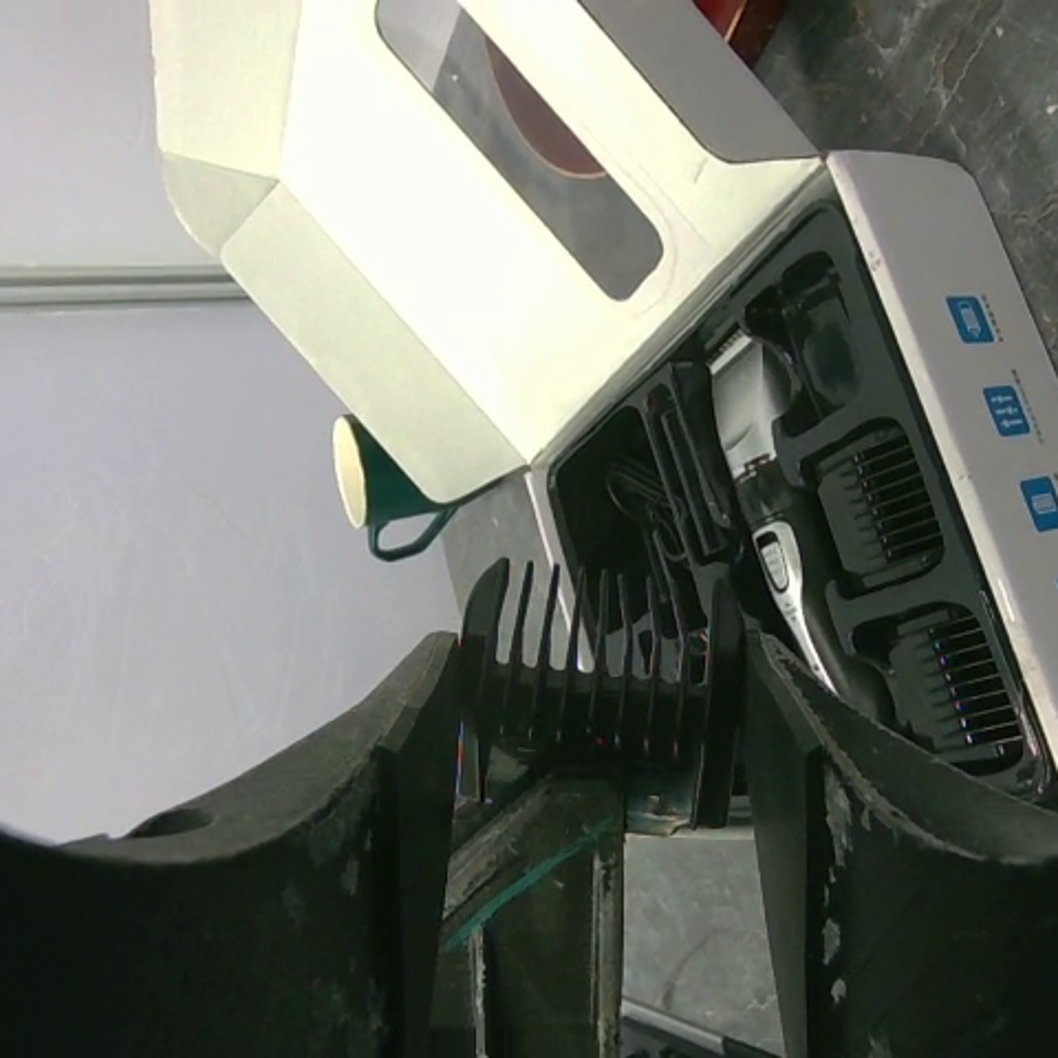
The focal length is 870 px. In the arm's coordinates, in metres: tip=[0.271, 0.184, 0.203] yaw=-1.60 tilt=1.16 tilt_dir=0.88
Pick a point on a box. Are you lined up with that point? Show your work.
Box: at (503, 210)
Going straight down, the gripper lands at: (608, 650)
Error right in the image: about -0.242 m
Error up in the image: about 0.093 m
Image right, in the arm's axes = (cos(yaw), sin(yaw)) = (cos(-1.60), sin(-1.60)) = (-0.029, -1.000)
Image up, in the arm's axes = (-sin(yaw), cos(yaw)) = (1.000, -0.029)
Move = error right * image right + error up * image up = -0.242 * (-0.029, -1.000) + 0.093 * (1.000, -0.029) = (0.100, 0.239) m
Target = tip + move = (0.271, 0.184) + (0.100, 0.239) = (0.371, 0.423) m
Distance to move = sqrt(0.100^2 + 0.239^2) = 0.259 m
Lined up (within 0.02 m)? 0.259 >= 0.02, so no
